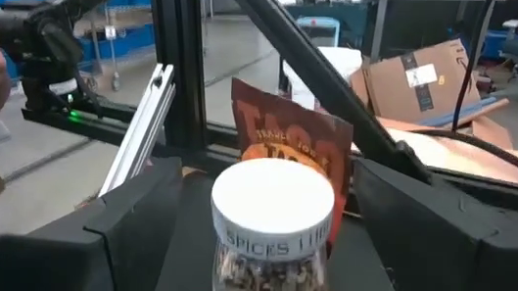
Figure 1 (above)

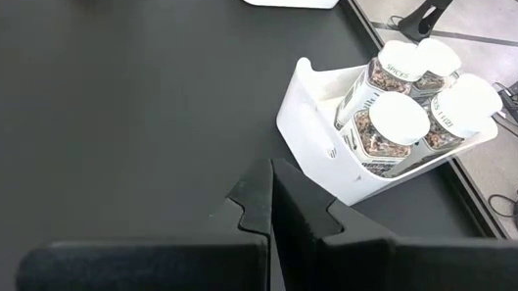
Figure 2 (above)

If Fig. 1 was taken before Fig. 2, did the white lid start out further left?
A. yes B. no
A.
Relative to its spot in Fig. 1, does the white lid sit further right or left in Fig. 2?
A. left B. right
B.
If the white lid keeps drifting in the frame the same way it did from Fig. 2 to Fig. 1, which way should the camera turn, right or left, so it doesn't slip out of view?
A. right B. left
B.
